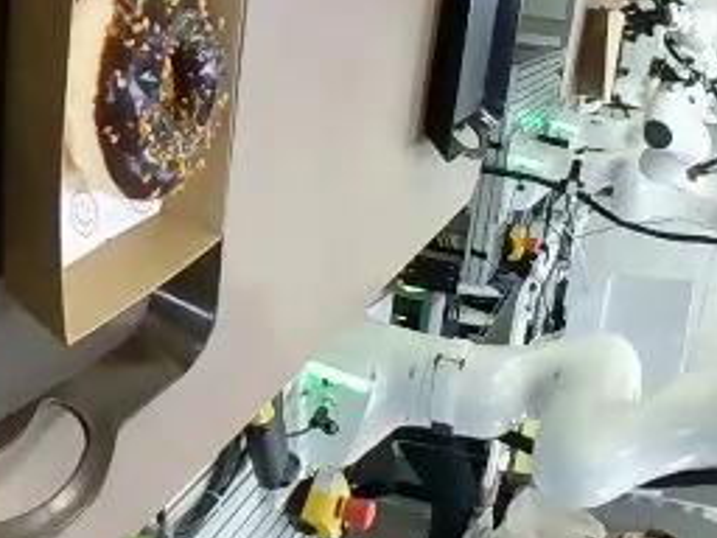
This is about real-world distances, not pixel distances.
distance from pixel (471, 149) to pixel (561, 261)? Roughly is fine.
around 190 centimeters
Can you measure pixel (480, 385) to pixel (390, 191)? Roughly is fine.
around 35 centimeters
Between pixel (480, 385) and pixel (390, 191), which is at greater depth?
pixel (480, 385)
Range to pixel (561, 261)? Roughly is fine.
around 293 centimeters
